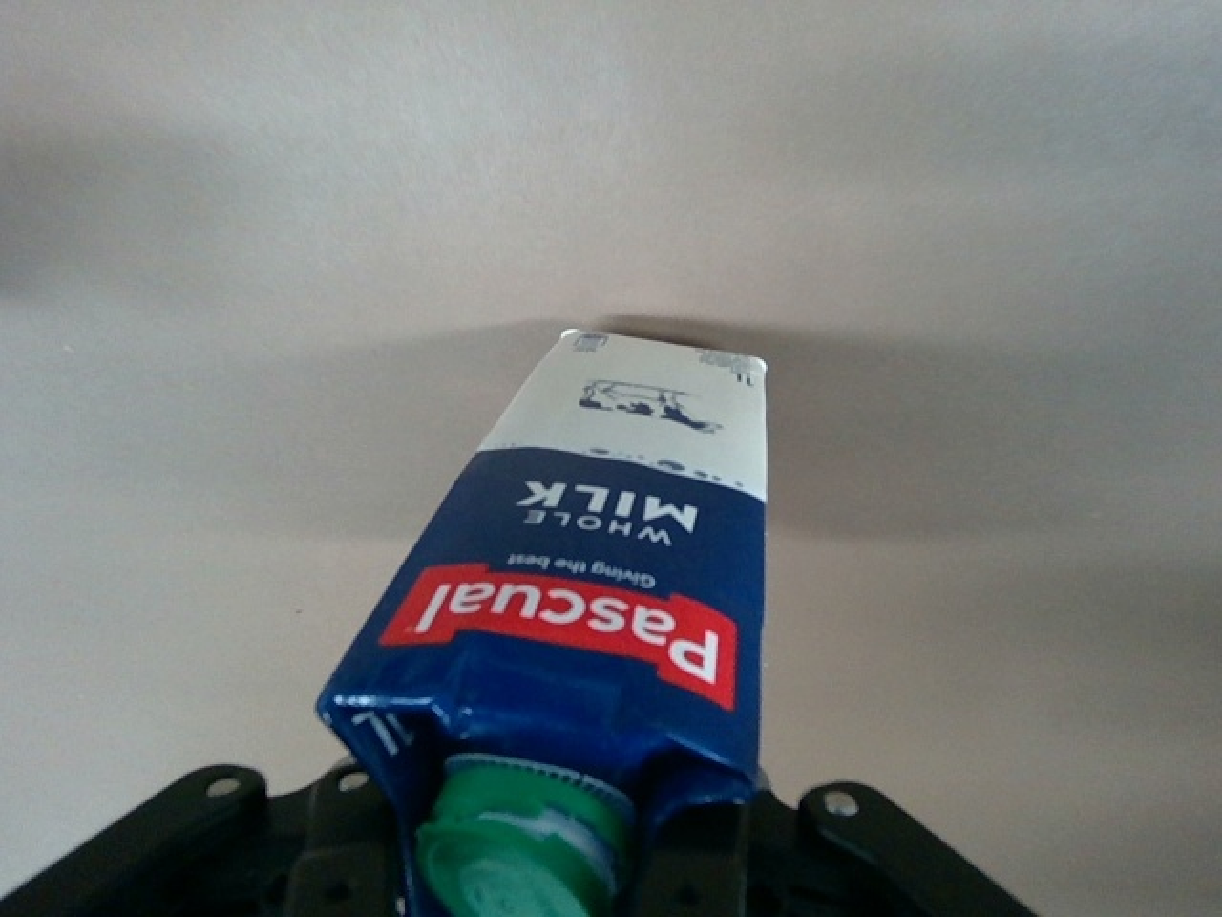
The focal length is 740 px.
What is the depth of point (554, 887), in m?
0.10
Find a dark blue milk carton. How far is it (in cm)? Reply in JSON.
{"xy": [545, 688], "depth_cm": 10.9}
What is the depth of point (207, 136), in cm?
28.1
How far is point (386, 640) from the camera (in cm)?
11.8
